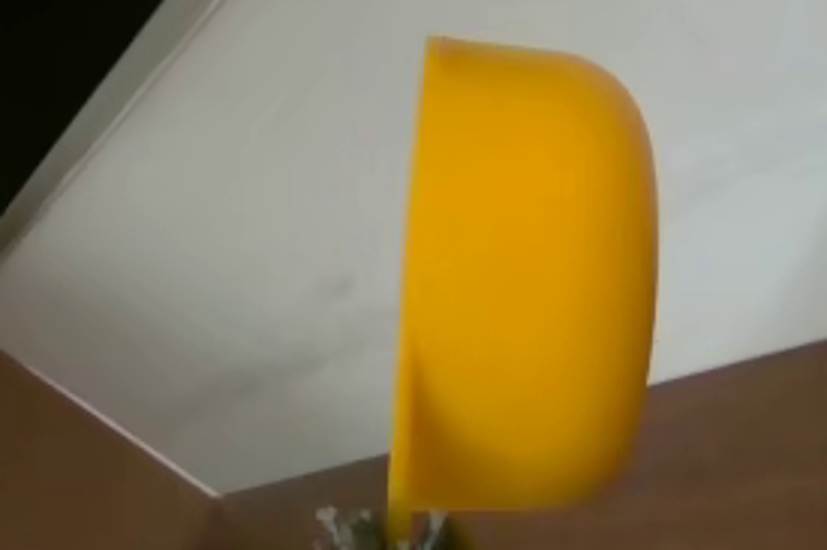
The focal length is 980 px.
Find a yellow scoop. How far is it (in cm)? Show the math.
Location: (533, 193)
Edge pixels: (513, 508), (546, 53)
Size in pixels = √((546 - 513)² + (508 - 53)²) = 456 px
Actual size ≈ 5.0 cm
Distance from the camera = focal length × actual size / size in pixels = 980 × 5.0 / 456 = 10.7 cm
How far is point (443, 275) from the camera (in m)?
0.097
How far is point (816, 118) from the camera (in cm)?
44.3
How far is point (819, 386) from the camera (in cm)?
52.3
